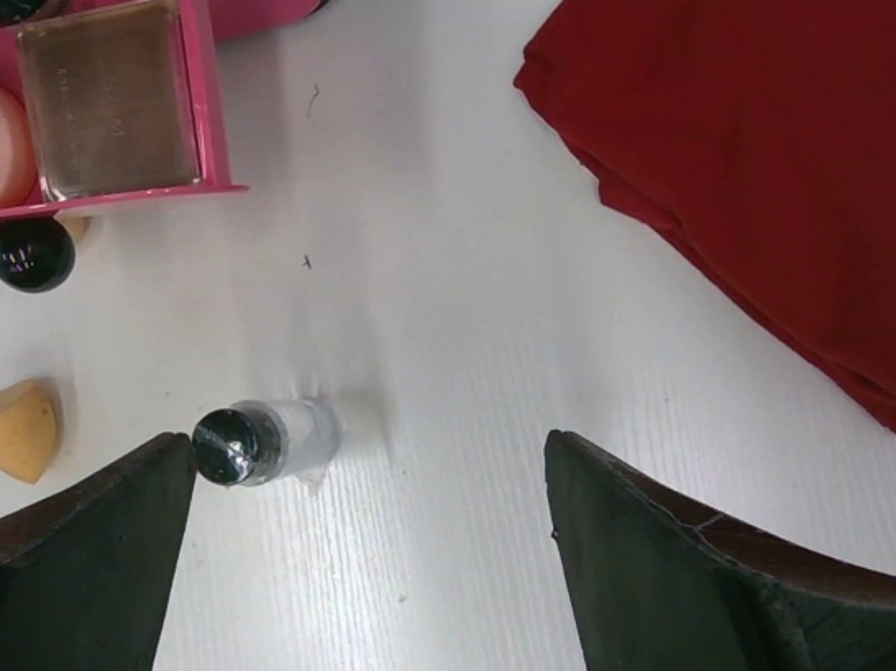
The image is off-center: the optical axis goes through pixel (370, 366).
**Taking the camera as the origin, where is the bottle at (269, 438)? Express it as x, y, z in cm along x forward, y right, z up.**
(27.5, -3.9, -2.8)

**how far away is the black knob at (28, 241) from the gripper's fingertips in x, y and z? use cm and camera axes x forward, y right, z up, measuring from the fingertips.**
(11.0, -12.4, 6.3)

